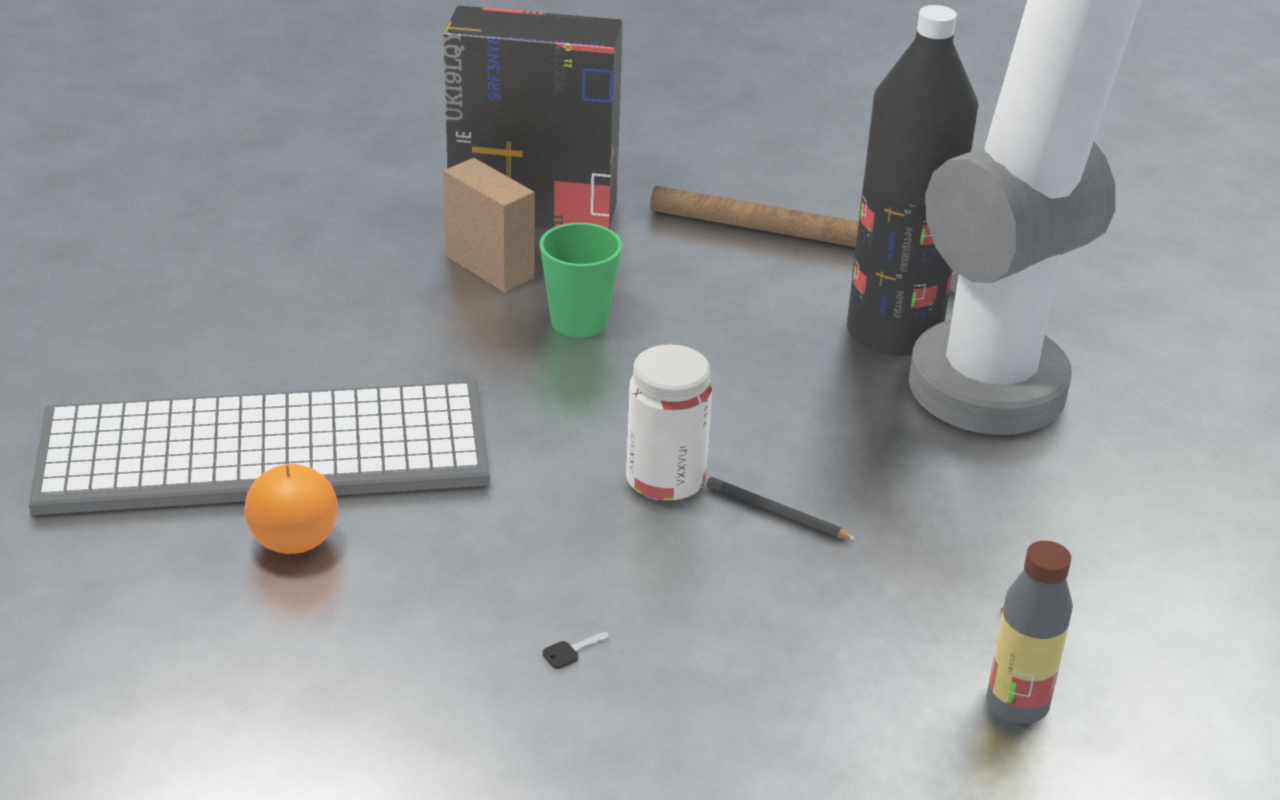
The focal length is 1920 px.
Estimate how far from the lens the box seen at [489, 224] is. (in meters) Number only.

1.75

Depth check: is pixel [267, 329] in front of the jar seen at [669, 422] from the camera's point of view? Reply YES or NO.

NO

How far off is the pencil seen at [777, 508] from whoever took this picture (meters)? Number only.

1.52

